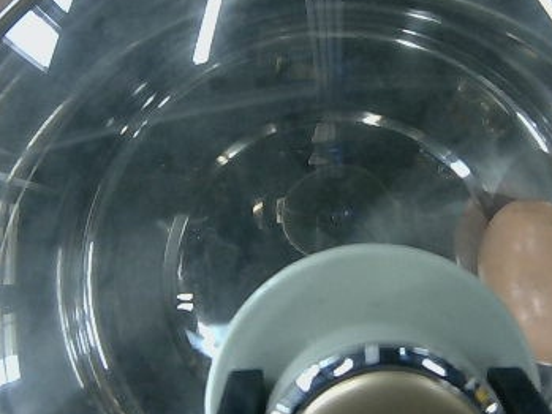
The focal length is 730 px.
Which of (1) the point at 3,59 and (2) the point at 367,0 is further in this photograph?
(2) the point at 367,0

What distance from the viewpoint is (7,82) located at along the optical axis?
0.193 m

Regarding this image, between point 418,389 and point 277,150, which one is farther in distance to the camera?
point 277,150

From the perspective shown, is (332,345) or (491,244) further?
(491,244)

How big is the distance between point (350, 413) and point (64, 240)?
0.417ft

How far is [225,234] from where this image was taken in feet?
0.937

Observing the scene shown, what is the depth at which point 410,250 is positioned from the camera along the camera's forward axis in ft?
0.536

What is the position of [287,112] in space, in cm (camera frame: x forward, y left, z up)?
(26.6, -0.4, 3.4)

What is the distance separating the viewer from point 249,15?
0.226m

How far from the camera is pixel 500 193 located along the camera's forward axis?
0.263m

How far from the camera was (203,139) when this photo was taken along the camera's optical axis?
26.1cm

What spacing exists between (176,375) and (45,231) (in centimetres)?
7.8

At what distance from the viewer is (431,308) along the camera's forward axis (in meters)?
0.157

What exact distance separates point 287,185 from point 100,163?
0.248ft

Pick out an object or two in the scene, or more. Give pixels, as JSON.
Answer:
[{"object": "glass", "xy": [332, 101]}]

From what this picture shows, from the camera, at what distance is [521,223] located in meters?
0.249

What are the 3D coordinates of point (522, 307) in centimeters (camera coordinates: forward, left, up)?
(24.7, -8.3, -3.4)

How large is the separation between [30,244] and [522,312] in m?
0.159
